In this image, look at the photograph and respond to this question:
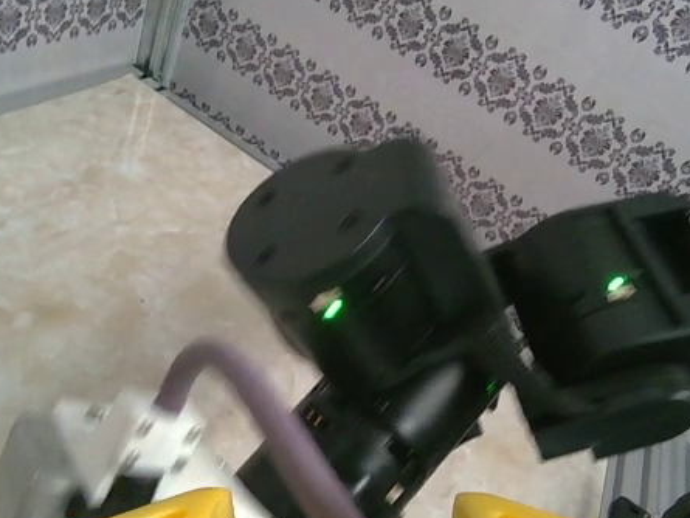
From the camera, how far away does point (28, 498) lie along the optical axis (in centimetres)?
15.4

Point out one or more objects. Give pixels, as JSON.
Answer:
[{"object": "purple cable", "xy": [320, 497]}]

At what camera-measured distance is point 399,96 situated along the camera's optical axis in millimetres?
733

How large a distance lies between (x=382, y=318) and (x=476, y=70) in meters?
0.566

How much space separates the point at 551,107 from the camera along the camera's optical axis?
0.665 metres

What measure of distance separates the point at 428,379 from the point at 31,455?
5.03 inches

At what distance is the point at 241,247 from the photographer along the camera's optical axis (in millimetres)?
188

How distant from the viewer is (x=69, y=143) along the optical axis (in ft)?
2.075

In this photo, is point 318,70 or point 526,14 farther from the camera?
point 318,70

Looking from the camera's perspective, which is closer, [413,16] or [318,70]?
[413,16]

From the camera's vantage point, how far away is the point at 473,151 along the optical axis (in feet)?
2.364

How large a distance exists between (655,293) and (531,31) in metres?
0.514

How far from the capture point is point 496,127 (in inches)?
27.50

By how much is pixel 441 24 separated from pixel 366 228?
576mm

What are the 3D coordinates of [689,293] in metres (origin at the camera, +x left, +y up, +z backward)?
(-0.114, -0.012, -0.201)

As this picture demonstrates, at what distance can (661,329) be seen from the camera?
0.620 feet

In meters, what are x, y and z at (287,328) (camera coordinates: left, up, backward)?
(0.017, -0.021, -0.182)

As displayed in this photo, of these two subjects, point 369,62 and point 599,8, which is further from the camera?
point 369,62
